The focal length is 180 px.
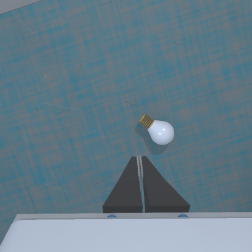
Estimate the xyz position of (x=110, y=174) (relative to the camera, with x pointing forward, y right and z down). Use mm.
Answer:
(208, -18, 54)

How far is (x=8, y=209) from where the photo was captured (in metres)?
0.215

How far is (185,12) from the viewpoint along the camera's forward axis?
181 millimetres

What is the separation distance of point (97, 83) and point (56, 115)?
0.185ft

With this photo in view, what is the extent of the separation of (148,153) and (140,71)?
0.088 metres

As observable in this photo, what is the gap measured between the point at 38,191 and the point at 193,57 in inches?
8.83

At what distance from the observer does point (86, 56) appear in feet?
0.616

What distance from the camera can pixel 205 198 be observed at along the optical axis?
0.213m

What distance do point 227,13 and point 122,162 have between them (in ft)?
0.616

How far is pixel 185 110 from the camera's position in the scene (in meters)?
0.197

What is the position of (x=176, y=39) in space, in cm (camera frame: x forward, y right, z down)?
(18.5, 5.1, -8.9)

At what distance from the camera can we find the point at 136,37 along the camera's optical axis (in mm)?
185

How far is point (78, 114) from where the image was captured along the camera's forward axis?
0.198 metres

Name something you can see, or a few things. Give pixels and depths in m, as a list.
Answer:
- bulb (157,129): 0.179 m

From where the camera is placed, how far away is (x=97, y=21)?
0.182 m
